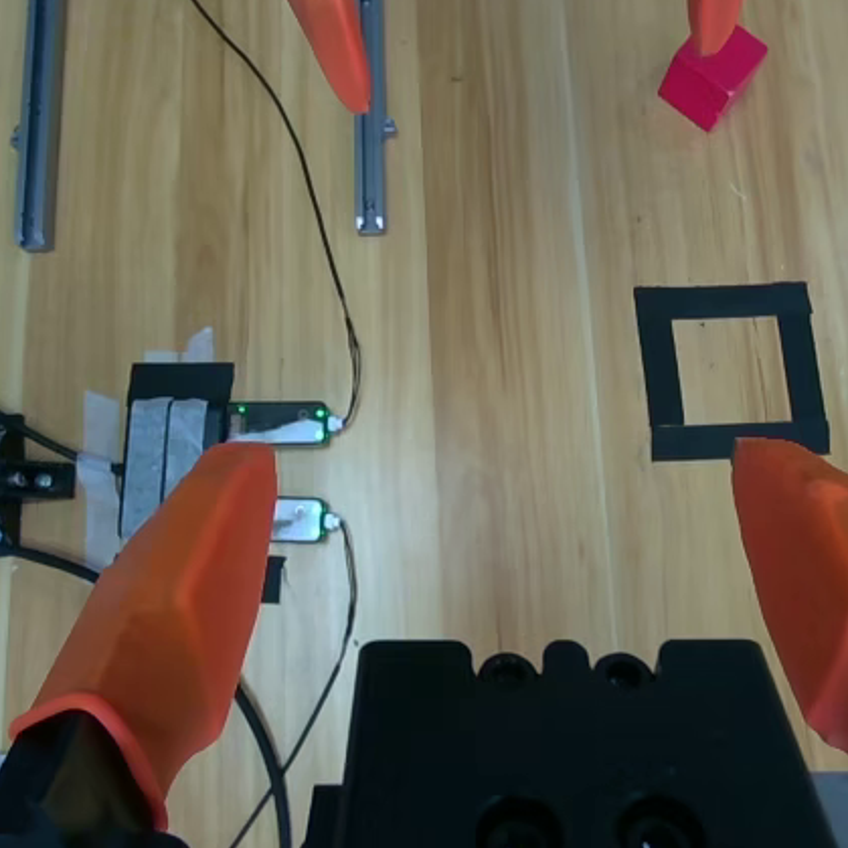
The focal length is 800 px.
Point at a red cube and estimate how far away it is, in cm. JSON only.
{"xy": [703, 83], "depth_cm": 45.1}
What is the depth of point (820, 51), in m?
0.495
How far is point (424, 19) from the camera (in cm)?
48.6
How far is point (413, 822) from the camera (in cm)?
6.6
